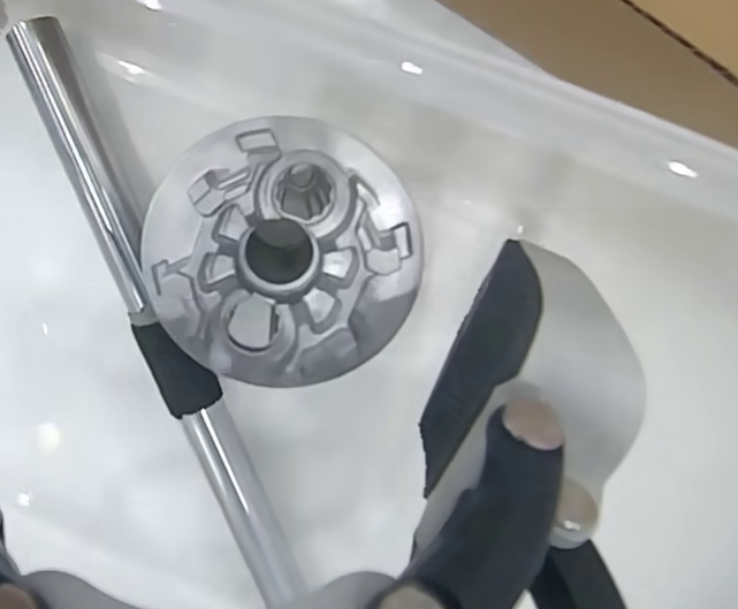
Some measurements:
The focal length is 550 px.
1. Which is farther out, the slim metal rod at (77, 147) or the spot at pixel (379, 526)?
the spot at pixel (379, 526)
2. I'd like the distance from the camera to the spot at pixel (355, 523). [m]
about 0.199 m
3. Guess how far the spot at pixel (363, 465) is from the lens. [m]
about 0.193 m
